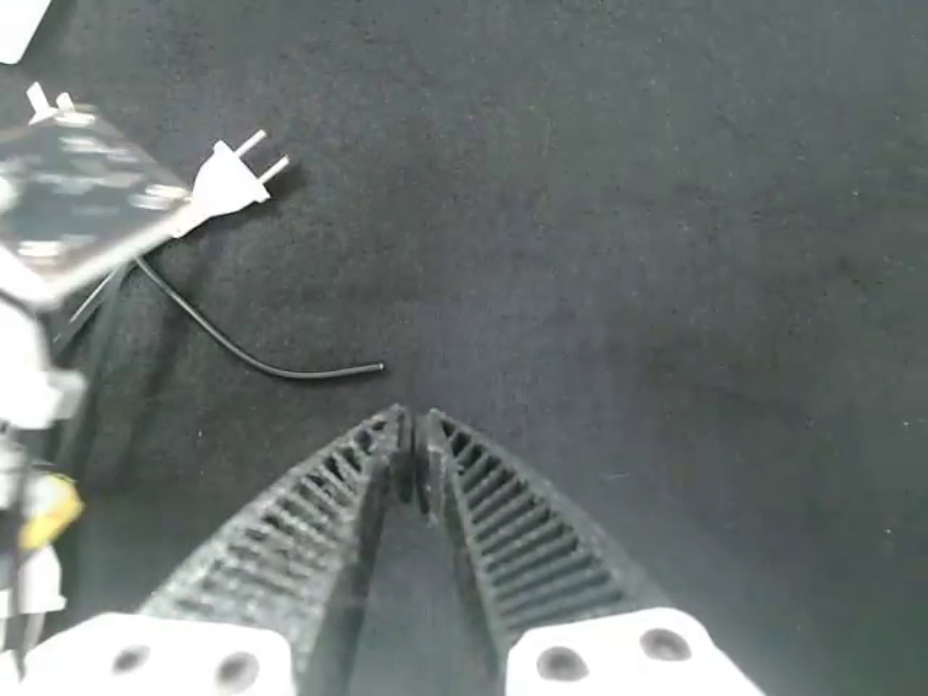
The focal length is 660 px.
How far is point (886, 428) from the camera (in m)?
0.236
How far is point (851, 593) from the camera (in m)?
0.226
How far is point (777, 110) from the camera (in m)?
0.259
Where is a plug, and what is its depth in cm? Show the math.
Position in the image: (226, 187)
Edge pixels: (212, 153), (237, 211)
Apparent size = √((237 - 212)² + (211 - 153)²) = 63 px
Physical size ≈ 2.5 cm
Depth = focal length × physical size / apparent size = 660 × 2.5 / 63 = 26.2 cm
